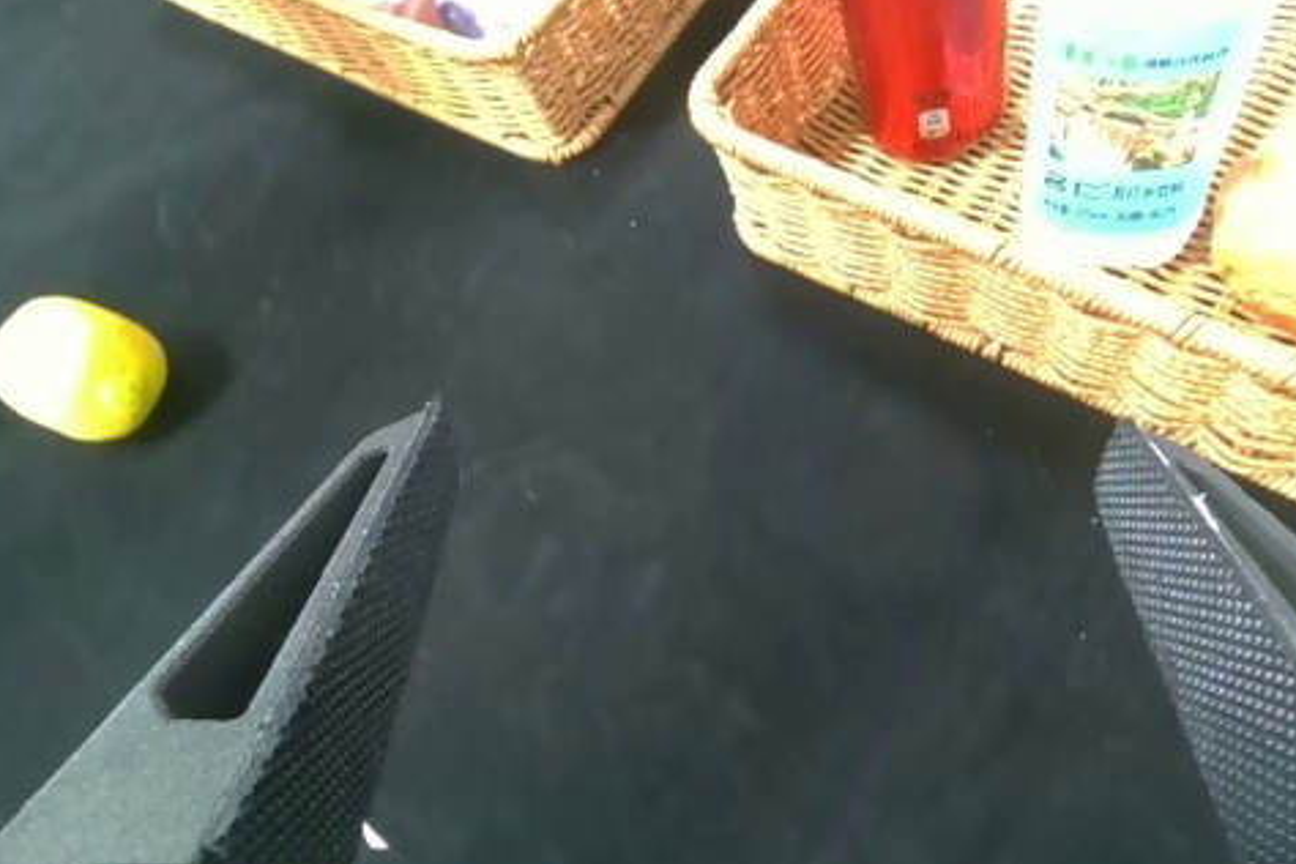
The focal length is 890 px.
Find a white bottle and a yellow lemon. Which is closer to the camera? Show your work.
White bottle: pixel (1144, 56), depth: about 22.7 cm
Yellow lemon: pixel (75, 367), depth: about 39.8 cm
Depths: 22.7 < 39.8
Closer: white bottle
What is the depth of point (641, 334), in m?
0.368
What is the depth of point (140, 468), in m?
0.418
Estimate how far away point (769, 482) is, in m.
0.327
